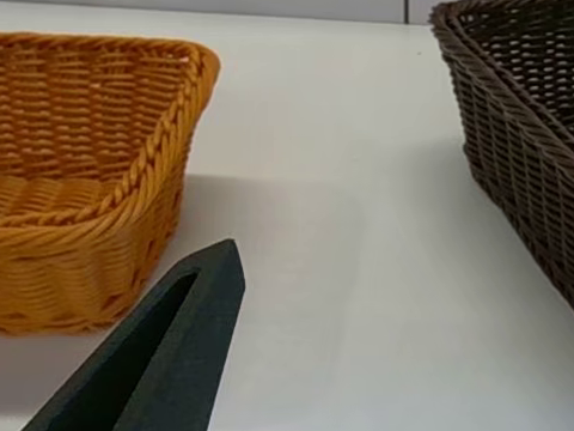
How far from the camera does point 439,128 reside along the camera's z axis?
0.57 m

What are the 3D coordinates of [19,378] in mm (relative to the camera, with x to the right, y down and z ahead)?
(-123, 79, 398)

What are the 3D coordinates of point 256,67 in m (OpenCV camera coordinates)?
(-0.021, -0.124, 0.693)

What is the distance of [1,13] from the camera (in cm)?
81.7

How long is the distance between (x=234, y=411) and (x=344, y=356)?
60mm

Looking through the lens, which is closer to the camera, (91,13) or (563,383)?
(563,383)

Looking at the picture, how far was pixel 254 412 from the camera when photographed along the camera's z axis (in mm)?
360

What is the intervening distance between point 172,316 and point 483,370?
0.28 metres

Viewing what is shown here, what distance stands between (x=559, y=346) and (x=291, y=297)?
0.15 metres

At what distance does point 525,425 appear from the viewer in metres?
0.33

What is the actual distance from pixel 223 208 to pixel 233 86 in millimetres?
183

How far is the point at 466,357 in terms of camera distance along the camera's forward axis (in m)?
0.37

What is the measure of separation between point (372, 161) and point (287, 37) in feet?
0.80

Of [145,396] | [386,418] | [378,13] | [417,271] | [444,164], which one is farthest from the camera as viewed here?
[378,13]

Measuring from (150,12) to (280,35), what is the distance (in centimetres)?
13.3

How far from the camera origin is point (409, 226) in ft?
1.55

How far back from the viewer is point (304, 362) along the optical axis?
1.256 feet

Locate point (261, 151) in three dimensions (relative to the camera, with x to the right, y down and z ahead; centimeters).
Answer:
(-1.5, -4.4, 56.8)

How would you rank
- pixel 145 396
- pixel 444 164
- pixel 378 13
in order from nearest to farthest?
pixel 145 396 → pixel 444 164 → pixel 378 13

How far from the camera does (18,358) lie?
16.16 inches

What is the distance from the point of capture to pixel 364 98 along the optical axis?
2.055ft

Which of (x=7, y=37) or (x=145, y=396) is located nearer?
(x=145, y=396)

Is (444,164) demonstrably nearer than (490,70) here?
No
